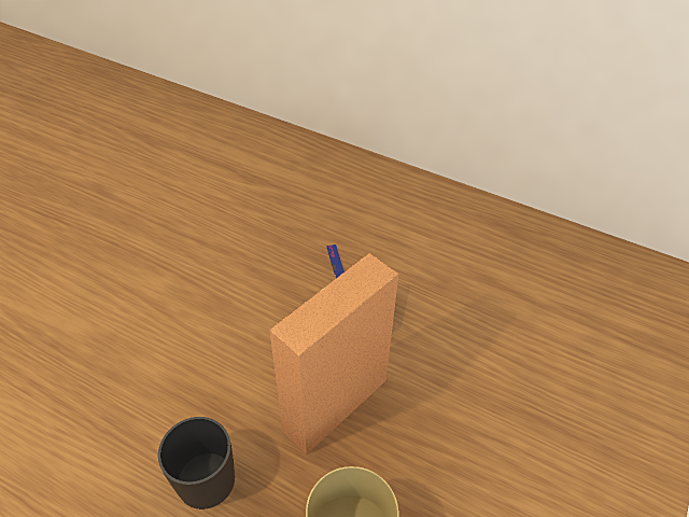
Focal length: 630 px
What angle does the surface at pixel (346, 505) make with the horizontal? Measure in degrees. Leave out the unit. 0
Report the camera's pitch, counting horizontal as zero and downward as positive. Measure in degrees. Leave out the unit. 48
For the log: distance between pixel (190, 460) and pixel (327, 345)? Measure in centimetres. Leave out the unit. 24.9
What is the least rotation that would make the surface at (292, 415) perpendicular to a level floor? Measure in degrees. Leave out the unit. 0
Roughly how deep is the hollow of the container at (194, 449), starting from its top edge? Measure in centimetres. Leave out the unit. 7.7
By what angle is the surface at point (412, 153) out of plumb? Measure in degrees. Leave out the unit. 0
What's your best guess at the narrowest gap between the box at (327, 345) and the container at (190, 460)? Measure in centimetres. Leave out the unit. 6.6
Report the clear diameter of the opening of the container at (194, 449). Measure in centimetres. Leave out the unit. 7.0
